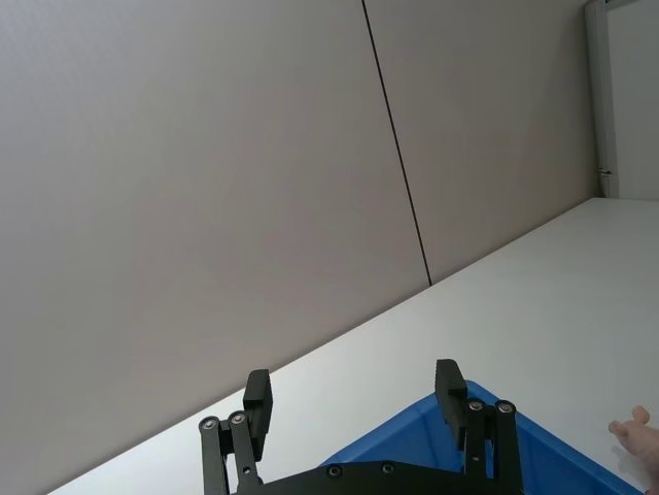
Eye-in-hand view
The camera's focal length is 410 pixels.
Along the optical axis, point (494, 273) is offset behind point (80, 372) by 0.183 m.
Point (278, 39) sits 0.492 m from the camera.
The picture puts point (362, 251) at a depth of 0.591 m.
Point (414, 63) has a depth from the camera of 0.578 m.
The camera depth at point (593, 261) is 0.589 m.
